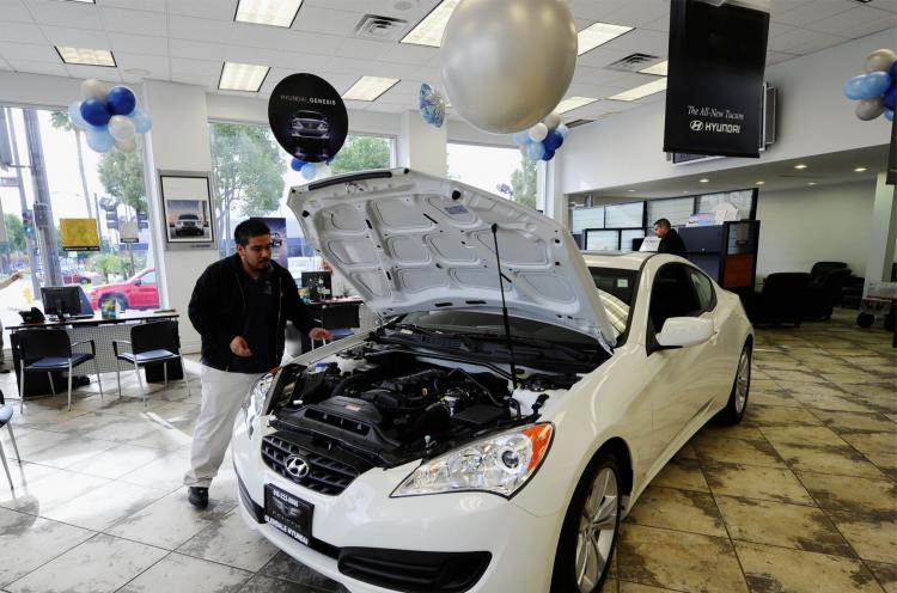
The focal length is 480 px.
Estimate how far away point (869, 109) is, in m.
4.613
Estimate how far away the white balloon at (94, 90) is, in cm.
477.0
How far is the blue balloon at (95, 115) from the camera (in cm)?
477.0
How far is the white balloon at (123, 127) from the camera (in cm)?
491.8
